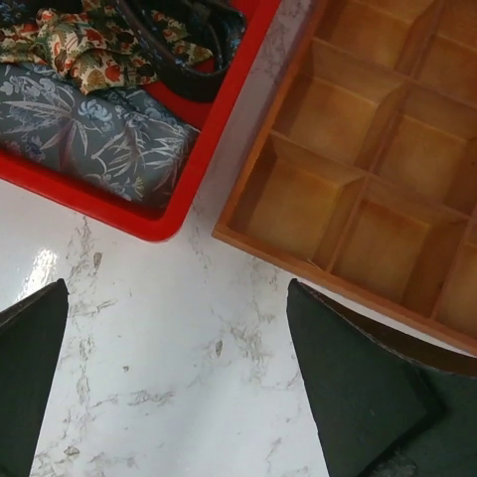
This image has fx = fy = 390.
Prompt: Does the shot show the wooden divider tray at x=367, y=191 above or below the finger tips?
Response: above

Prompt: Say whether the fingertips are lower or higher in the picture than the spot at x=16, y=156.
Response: lower

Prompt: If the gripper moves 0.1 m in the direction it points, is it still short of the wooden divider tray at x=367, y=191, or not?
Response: yes

